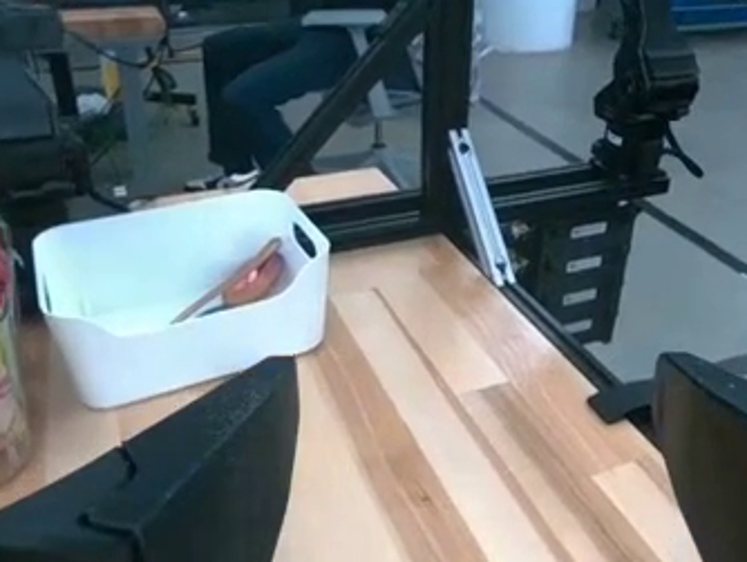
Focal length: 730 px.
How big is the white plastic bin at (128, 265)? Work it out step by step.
Real size ≈ 19.2 cm
Edges: (48, 323), (327, 271)
Size in pixels = √((327 - 48)² + (323 - 271)²) = 284 px
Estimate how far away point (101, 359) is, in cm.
48.0
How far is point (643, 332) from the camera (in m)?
2.24
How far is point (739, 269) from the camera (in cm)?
241.7
